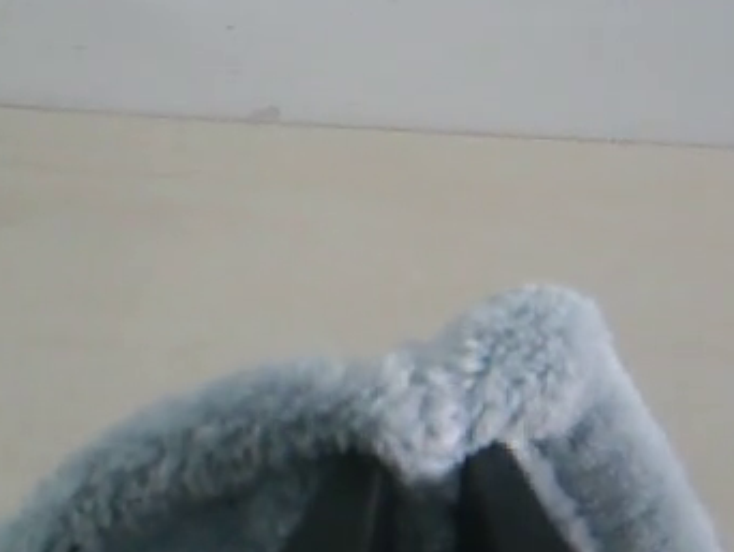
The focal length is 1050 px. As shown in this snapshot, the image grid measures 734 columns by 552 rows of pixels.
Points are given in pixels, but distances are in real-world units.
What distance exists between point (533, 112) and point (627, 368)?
181 mm

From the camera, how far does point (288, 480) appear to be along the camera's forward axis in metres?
0.12

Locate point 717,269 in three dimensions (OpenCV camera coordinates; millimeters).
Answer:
(181, -3, 538)

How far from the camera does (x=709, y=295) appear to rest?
527 mm

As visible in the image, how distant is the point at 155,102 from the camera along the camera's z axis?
65.2cm

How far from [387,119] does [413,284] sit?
0.433ft

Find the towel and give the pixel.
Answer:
(475, 370)

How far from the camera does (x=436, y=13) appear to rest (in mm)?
569

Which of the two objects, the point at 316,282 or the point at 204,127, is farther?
the point at 204,127

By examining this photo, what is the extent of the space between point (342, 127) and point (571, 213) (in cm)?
15.4

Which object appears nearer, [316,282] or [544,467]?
[544,467]

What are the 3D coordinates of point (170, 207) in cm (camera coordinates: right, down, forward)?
(-11.0, -3.9, 60.1)

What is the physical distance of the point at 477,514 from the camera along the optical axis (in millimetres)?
102

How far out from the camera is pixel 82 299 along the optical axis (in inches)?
21.75

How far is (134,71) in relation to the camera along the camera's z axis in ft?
2.09

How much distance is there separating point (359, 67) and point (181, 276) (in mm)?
158

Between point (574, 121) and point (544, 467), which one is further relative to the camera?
point (574, 121)

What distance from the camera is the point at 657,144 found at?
610 millimetres
